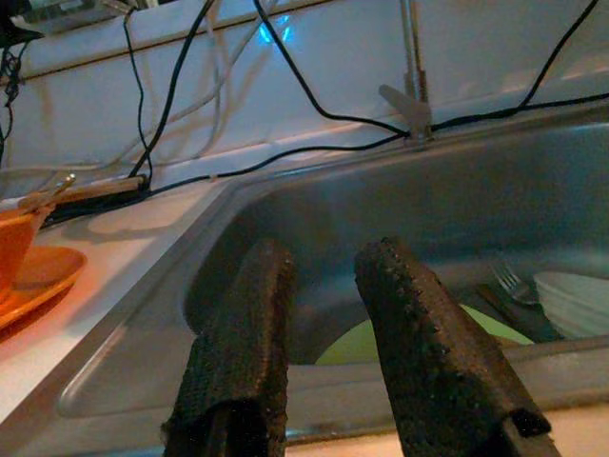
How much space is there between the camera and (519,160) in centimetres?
44.0

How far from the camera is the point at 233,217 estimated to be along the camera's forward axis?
392 mm

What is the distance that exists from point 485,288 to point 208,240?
1.081ft

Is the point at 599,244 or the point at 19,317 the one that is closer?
the point at 19,317

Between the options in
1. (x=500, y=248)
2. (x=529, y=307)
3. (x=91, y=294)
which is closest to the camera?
(x=91, y=294)

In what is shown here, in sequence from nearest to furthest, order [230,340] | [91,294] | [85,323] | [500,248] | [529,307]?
[230,340] → [85,323] → [91,294] → [529,307] → [500,248]

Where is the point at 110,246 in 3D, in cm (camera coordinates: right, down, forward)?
(-19.1, 2.2, 37.6)

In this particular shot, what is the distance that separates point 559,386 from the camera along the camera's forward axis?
0.118 metres

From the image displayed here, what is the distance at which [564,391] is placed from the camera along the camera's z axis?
11.5 cm

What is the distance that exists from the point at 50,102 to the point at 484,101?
594mm

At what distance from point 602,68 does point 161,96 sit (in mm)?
580

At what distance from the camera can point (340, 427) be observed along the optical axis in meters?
0.123

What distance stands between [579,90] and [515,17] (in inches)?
5.08

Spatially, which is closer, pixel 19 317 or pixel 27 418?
pixel 27 418

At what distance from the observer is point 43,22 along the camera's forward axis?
1.502 feet

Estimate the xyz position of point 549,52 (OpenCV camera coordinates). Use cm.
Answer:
(31.6, -22.0, 48.9)

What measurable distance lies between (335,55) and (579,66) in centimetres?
32.0

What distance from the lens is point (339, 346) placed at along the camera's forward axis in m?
0.400

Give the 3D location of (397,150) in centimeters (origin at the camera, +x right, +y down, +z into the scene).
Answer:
(11.5, -9.0, 47.2)

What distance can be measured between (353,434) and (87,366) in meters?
0.145

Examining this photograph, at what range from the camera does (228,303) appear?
0.246 ft

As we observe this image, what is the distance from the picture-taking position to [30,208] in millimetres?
256

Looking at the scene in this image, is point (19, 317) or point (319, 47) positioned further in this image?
point (319, 47)
